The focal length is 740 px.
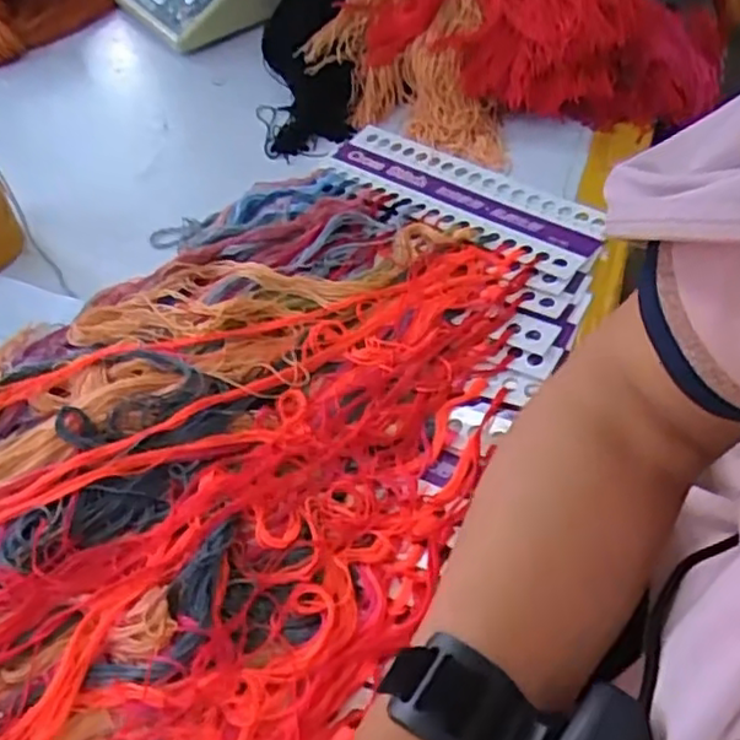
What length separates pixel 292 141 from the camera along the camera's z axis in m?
0.662

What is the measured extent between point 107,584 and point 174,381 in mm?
127

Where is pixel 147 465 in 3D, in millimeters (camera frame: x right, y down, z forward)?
(-127, 54, 425)

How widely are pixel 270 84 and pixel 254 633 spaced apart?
0.571m

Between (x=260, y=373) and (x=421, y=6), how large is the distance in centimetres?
39.2

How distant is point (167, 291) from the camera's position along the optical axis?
0.533m

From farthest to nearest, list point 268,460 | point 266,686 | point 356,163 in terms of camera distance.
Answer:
point 356,163
point 268,460
point 266,686

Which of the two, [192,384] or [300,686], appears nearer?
[300,686]

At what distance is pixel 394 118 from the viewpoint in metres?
0.673

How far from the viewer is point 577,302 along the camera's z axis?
50.3 centimetres

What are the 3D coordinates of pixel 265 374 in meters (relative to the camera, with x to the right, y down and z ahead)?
(-0.067, 0.003, 0.474)

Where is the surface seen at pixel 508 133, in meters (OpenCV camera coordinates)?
(0.121, -0.208, 0.643)

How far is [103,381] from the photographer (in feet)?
1.533

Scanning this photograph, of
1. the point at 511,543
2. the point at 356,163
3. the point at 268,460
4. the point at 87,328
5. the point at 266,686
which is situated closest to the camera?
the point at 511,543

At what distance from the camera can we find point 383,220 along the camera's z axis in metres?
0.572

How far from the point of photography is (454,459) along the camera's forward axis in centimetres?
44.1

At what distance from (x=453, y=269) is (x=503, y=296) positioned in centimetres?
3.9

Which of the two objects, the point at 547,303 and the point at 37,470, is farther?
the point at 547,303

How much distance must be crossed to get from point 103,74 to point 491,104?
1.585 feet

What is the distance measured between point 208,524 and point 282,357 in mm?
123

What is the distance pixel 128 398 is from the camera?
446 mm

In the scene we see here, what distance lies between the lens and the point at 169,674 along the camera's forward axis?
354 mm

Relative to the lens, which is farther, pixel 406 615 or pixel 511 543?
pixel 406 615
